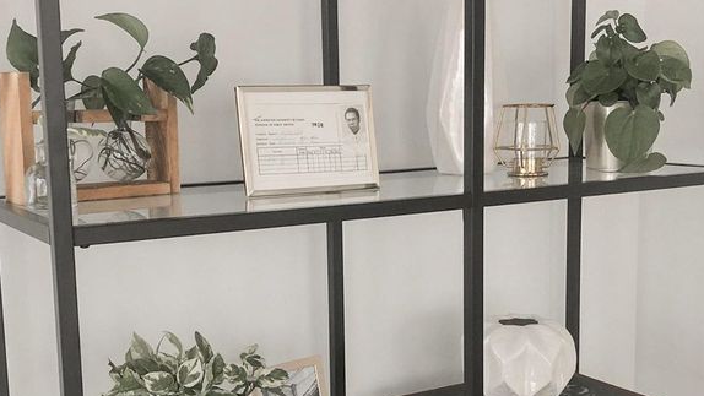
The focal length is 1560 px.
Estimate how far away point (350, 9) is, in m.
2.176
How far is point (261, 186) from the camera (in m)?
1.816
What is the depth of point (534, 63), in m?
2.374
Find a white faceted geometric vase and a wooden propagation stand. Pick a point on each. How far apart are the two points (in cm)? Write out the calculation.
White faceted geometric vase: at (453, 88), depth: about 208.7 cm
Wooden propagation stand: at (25, 141), depth: about 180.4 cm
Difference in the image plane: about 51.8 cm
Depth difference = 208.7 - 180.4 = 28.3 cm
Total distance = sqrt(difference in the image plane^2 + depth difference^2) = sqrt(51.8^2 + 28.3^2) = 59.0 cm
